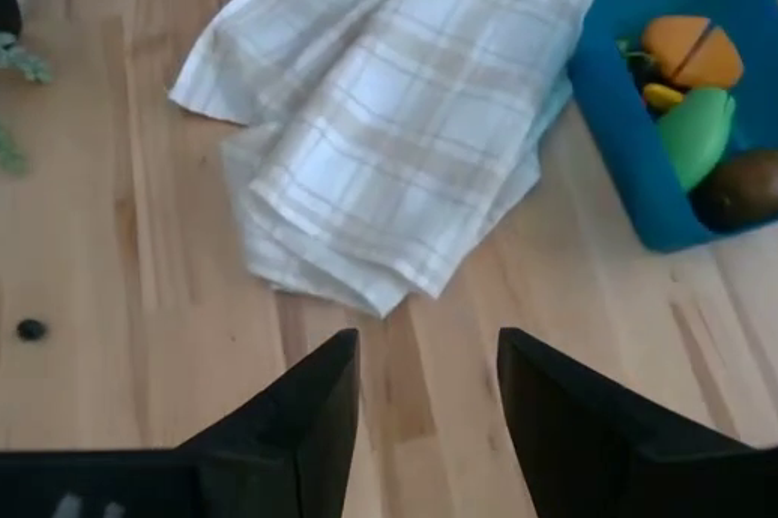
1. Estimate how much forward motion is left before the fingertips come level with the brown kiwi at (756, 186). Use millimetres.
218 mm
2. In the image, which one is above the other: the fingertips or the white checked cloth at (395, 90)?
the white checked cloth at (395, 90)
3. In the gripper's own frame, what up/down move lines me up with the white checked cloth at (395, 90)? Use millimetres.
50 mm up
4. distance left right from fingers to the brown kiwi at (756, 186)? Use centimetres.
22.8 cm right
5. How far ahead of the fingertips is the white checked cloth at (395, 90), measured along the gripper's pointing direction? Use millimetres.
280 mm
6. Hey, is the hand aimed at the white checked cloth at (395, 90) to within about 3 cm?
nope
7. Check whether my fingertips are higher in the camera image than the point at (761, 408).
yep
